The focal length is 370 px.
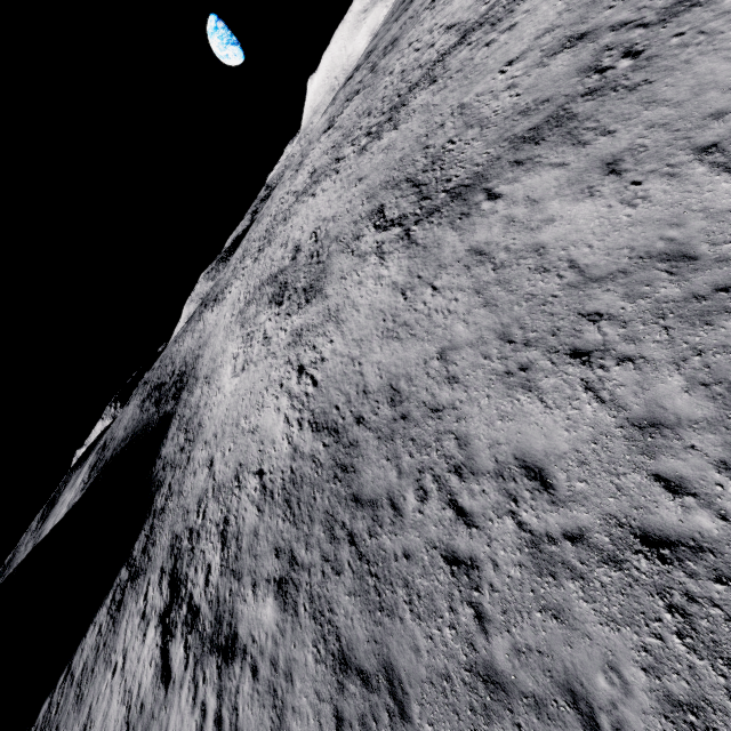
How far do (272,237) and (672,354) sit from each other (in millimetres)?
49169

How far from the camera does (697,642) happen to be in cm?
547

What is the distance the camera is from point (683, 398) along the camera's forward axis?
6961 millimetres

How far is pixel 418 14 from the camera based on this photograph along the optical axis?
143 ft

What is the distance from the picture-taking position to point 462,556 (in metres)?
8.58

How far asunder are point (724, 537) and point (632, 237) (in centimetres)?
694

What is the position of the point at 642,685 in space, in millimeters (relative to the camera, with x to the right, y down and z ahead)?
(4283, 4955, 5652)

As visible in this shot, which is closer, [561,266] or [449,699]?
[449,699]

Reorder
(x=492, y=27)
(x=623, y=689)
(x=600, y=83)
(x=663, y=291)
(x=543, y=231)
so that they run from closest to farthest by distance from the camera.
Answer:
(x=623, y=689) → (x=663, y=291) → (x=543, y=231) → (x=600, y=83) → (x=492, y=27)

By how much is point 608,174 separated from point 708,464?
8.51 metres

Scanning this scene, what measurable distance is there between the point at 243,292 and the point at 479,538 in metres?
45.6

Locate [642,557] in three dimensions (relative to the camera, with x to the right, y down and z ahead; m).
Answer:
(4.80, 3.33, 6.33)

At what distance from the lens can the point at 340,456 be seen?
44.7 ft

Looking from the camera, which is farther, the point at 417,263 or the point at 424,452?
the point at 417,263

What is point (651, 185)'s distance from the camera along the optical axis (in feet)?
31.0

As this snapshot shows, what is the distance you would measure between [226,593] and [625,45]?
82.3 ft

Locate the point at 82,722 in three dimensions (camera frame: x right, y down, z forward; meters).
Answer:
(-14.34, 18.11, 18.55)

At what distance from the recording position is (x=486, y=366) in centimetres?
1066

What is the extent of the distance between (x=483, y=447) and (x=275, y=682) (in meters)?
9.36

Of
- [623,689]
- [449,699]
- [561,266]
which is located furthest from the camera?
[561,266]

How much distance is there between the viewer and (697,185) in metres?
8.59

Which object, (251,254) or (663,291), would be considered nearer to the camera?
(663,291)

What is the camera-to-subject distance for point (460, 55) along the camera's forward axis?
2373cm
